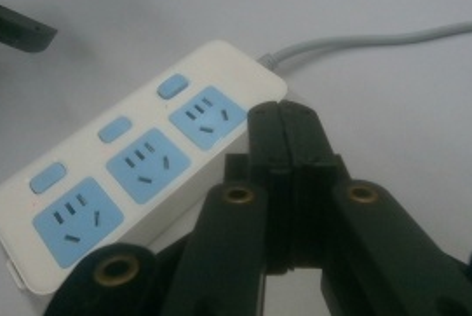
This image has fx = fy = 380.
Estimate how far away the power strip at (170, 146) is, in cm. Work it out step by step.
Actual size ≈ 16.6 cm
Endpoints: (9, 259), (274, 75)
Size in the image = √((274 − 9)² + (259 − 75)²) = 323 px
Depth = focal length × actual size / size in the image = 380 × 16.6 / 323 = 19.5 cm
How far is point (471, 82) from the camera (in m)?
0.257
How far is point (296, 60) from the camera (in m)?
0.280
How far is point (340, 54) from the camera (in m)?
0.280
